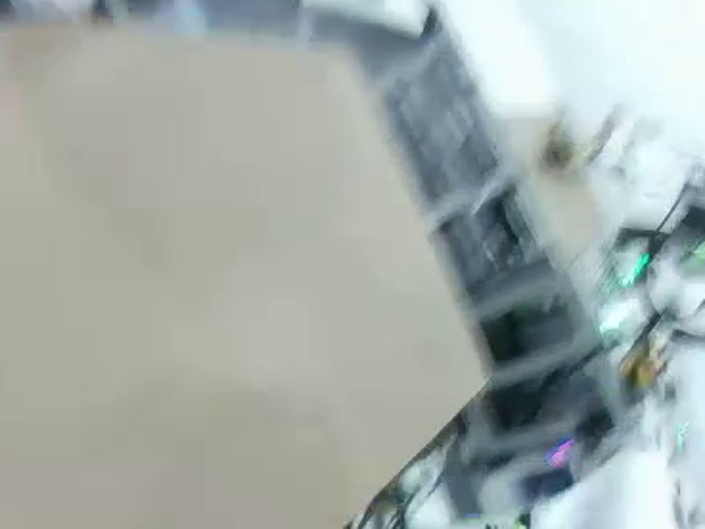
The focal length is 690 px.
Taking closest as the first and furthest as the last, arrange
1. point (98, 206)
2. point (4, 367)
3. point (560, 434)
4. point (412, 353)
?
point (4, 367)
point (98, 206)
point (412, 353)
point (560, 434)

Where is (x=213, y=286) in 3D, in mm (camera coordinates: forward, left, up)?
(684, 139, -21)

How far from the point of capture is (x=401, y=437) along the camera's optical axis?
0.855 metres

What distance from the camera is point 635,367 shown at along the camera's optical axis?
2.693 metres

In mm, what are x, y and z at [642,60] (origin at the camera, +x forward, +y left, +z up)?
(3833, -1746, 1259)

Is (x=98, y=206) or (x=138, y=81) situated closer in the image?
(x=98, y=206)

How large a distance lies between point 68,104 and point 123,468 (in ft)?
1.134

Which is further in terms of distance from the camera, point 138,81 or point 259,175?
point 259,175

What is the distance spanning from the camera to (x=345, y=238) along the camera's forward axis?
3.009 feet

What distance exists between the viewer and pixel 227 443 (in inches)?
24.35

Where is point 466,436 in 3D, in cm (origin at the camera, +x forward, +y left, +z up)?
(306.7, -53.1, -76.9)

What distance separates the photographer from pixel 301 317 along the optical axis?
78.2 cm

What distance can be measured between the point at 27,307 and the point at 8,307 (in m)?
0.018

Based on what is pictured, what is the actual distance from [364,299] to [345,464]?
0.237 m

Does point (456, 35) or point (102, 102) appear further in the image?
point (456, 35)

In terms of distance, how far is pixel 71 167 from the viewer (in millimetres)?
591

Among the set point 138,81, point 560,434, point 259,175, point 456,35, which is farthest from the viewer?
point 560,434

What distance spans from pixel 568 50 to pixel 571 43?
2.16 inches

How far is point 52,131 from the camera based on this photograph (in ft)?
1.922

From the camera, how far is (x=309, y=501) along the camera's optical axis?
2.232ft

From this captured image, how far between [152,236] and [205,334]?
10.7cm

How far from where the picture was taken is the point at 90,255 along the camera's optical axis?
57.3 centimetres

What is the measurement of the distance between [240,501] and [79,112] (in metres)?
0.401
